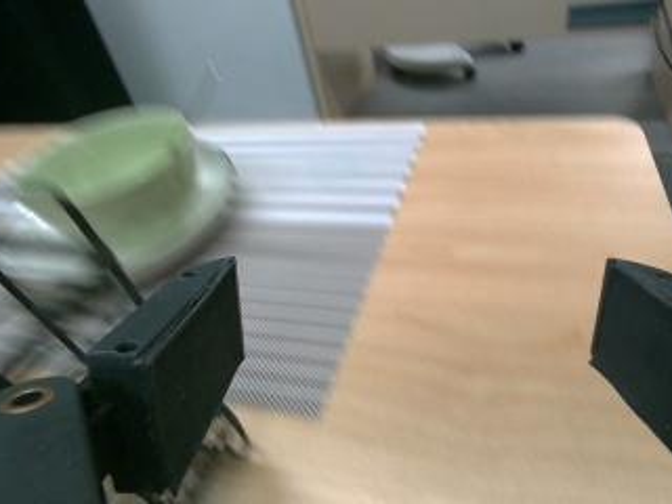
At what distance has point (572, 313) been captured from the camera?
23.5cm

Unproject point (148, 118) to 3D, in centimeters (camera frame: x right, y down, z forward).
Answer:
(-14.7, -10.6, 37.4)

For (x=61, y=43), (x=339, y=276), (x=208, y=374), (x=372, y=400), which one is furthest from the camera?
(x=61, y=43)

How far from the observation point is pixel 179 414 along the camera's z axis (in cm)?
6.9

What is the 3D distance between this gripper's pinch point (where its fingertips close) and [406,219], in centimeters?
21.6

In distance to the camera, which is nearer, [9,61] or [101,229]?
[101,229]

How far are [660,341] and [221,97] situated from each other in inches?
71.86

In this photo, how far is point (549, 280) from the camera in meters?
0.255

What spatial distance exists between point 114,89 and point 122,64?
0.251m

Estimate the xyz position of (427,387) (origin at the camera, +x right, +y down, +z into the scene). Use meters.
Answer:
(0.045, 0.067, 0.223)

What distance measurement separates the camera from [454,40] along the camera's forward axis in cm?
131.8

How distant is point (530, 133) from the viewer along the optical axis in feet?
1.235

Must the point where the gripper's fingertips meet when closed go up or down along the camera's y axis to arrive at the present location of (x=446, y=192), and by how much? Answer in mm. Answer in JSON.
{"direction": "up", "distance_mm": 51}

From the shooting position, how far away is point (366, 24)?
1.378m

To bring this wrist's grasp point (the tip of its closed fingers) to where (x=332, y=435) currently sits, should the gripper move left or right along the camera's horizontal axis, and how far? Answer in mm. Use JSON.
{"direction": "left", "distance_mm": 20}

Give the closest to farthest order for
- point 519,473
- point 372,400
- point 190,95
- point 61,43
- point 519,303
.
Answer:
1. point 519,473
2. point 372,400
3. point 519,303
4. point 61,43
5. point 190,95

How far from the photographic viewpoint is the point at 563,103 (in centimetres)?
153.8

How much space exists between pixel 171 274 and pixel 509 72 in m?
1.848

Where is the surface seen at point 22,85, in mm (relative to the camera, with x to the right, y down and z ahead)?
(-1022, -548, 1582)

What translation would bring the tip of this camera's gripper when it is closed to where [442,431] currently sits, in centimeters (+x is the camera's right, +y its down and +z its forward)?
(3.0, 7.6, 9.4)

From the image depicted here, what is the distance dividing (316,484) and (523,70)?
1.958 m

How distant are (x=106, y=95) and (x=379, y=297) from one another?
1641mm

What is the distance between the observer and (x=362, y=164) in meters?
0.392

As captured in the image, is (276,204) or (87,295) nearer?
(87,295)

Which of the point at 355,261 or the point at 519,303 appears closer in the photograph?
the point at 519,303

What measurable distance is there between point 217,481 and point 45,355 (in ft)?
0.512

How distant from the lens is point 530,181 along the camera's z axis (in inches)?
12.84
